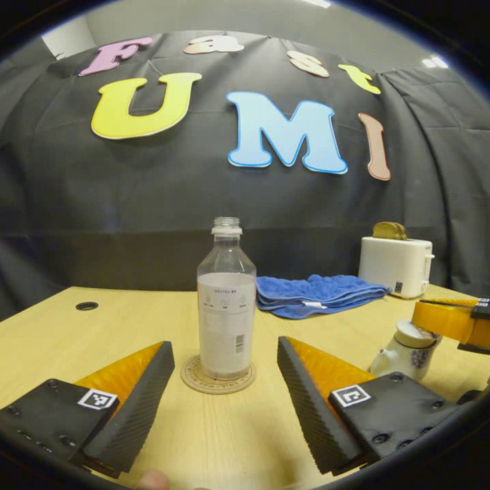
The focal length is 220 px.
Tell me the width of the bottle in the real world.
5.7cm.

What's the depth of the round coaster in this frame?
21.3cm.

